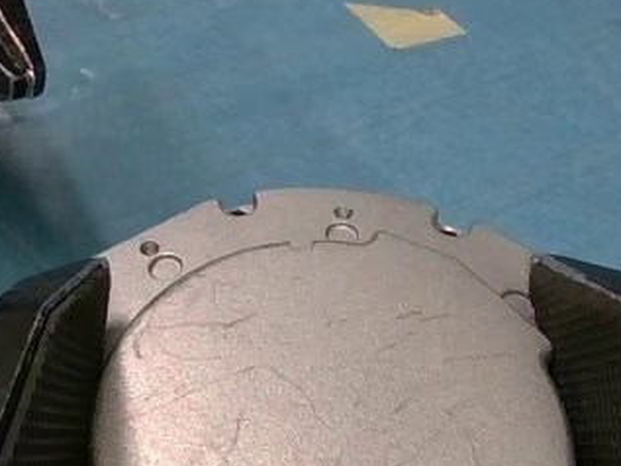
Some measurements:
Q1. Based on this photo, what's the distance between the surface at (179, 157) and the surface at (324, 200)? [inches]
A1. About 3.6in apart.

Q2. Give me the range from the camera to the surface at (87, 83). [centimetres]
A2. Somewhere near 22.2cm.

